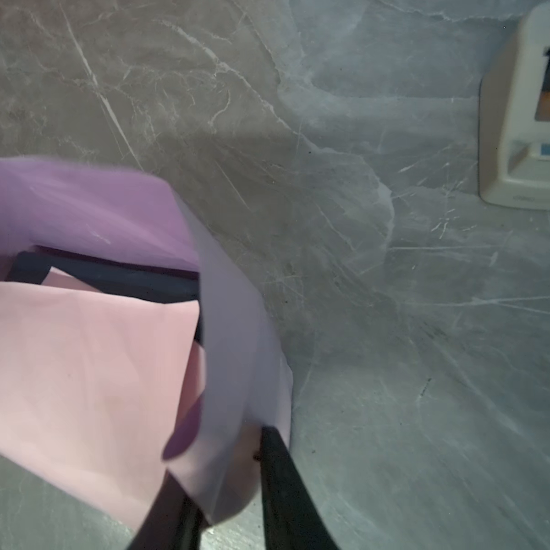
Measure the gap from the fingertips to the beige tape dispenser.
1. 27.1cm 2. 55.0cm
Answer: 1.
